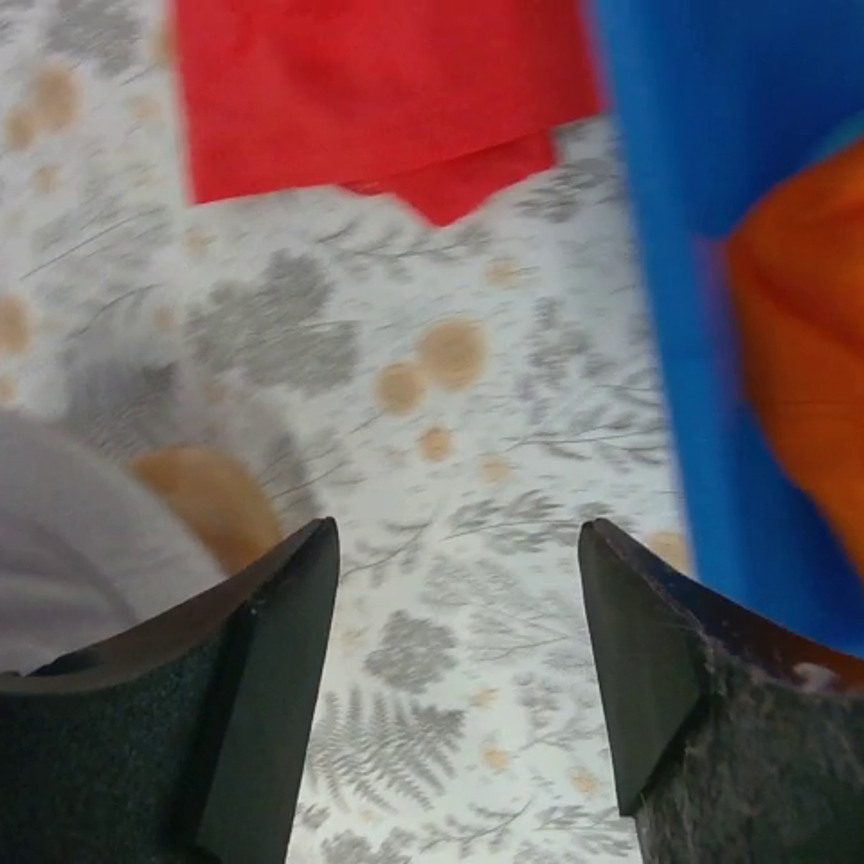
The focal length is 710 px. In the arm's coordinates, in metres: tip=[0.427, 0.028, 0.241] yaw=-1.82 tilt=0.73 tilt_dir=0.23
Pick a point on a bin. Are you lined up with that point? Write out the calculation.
Bin: pixel (729, 89)
Going straight down, the gripper lands at: (640, 375)
Error right in the image: about 0.035 m
Error up in the image: about 0.131 m
Image right, in the arm's axes = (cos(yaw), sin(yaw)) = (cos(-1.82), sin(-1.82)) = (-0.247, -0.969)
Image up, in the arm's axes = (-sin(yaw), cos(yaw)) = (0.969, -0.247)
Move = error right * image right + error up * image up = 0.035 * (-0.247, -0.969) + 0.131 * (0.969, -0.247) = (0.118, -0.066) m
Target = tip + move = (0.427, 0.028) + (0.118, -0.066) = (0.545, -0.038) m
Length of the move = sqrt(0.118^2 + (-0.066)^2) = 0.135 m
Lined up (within 0.02 m)? 0.135 >= 0.02, so no
